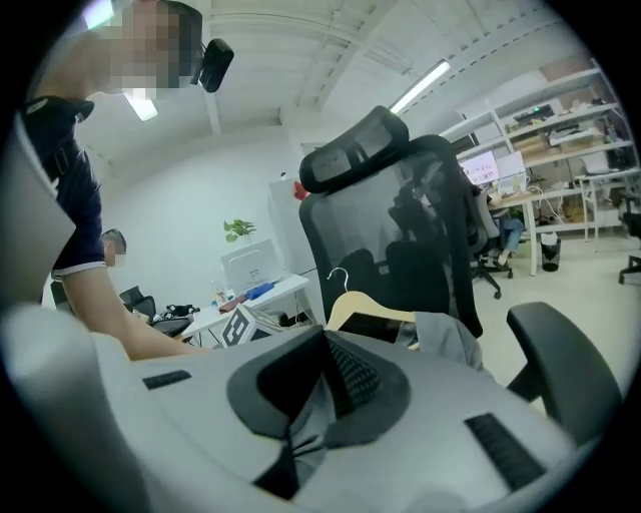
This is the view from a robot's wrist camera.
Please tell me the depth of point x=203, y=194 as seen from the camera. roughly 54.2 inches
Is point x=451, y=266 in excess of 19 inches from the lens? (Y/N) N
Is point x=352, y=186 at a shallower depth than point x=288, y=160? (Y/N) Y
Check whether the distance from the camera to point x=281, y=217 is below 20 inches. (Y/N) N
